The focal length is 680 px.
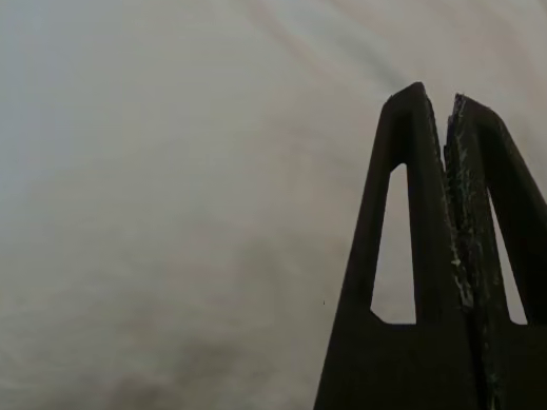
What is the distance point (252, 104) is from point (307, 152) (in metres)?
0.034

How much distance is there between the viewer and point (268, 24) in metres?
0.337

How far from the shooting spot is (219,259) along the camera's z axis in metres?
0.297

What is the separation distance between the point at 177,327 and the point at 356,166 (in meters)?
0.101

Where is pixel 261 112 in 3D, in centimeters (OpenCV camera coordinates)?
(-0.4, -4.2, 31.0)

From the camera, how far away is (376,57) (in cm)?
31.5

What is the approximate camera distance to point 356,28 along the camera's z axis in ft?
1.071

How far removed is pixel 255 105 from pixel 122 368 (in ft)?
0.410

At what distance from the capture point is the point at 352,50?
0.320 m

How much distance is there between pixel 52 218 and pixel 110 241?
0.029 meters

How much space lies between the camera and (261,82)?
317 millimetres

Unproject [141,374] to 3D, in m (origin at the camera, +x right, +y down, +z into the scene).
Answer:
(-0.053, 0.071, 0.308)

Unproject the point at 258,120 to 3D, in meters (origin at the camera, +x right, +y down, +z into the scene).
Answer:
(-0.005, -0.038, 0.309)

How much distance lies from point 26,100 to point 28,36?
44 millimetres

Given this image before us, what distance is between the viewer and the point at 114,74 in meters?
0.338

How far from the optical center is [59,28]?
1.200 ft

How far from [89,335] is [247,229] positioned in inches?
3.10

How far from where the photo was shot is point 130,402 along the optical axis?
1.026 feet
